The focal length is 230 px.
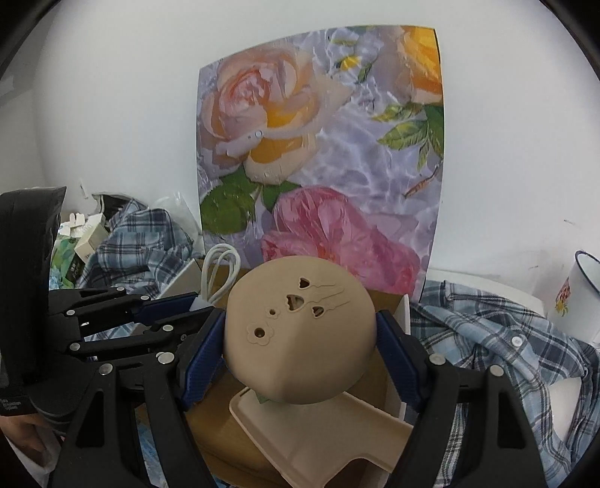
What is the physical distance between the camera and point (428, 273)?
0.27 metres

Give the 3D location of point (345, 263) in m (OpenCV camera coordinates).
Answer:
(0.047, 0.013, 0.233)

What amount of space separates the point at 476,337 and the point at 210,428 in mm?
236

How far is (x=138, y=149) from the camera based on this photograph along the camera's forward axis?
1.201 feet

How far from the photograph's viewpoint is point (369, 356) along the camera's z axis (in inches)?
3.90

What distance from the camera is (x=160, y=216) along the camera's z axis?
1.124 feet

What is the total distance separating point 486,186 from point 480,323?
152 millimetres

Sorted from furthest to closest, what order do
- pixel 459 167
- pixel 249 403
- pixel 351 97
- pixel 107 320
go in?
pixel 459 167
pixel 351 97
pixel 249 403
pixel 107 320

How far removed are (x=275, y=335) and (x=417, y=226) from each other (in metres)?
0.16

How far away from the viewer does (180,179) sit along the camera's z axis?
0.36m

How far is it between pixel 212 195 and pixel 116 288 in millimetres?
178

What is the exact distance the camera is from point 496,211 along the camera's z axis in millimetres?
199

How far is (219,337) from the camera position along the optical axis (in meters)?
0.10

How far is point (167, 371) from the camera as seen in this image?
6.4cm

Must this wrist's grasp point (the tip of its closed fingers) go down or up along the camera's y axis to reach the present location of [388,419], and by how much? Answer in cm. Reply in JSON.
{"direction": "down", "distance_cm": 6.5}

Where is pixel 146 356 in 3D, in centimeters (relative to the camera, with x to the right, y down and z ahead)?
(-7.5, 5.2, 8.6)

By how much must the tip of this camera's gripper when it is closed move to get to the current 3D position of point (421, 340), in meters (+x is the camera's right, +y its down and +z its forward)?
(0.110, 0.045, 0.048)

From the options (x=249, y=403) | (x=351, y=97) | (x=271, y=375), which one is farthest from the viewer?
(x=351, y=97)

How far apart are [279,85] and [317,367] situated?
0.25 meters

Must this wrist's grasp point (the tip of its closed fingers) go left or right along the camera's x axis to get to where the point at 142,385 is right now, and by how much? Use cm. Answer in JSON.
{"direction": "left", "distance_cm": 5.8}

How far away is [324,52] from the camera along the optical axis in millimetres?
163

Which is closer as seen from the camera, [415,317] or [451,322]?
[451,322]

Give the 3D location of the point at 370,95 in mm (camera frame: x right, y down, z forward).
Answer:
(63, -138, 164)

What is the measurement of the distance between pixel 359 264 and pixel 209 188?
21.1 centimetres

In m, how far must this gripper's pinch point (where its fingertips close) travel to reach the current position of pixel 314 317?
0.02

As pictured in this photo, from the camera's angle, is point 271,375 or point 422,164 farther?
point 422,164
